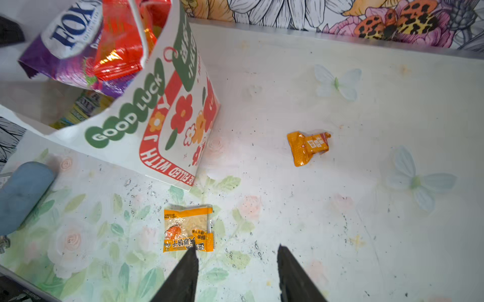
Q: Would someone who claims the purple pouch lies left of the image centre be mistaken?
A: No.
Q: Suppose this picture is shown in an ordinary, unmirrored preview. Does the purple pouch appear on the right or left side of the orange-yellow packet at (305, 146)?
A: Left.
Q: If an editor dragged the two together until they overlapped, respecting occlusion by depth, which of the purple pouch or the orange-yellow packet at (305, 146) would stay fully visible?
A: The purple pouch.
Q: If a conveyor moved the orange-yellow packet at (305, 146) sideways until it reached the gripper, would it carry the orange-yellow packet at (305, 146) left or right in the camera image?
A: Left.
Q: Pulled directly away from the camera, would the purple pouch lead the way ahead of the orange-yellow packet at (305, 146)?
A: No.
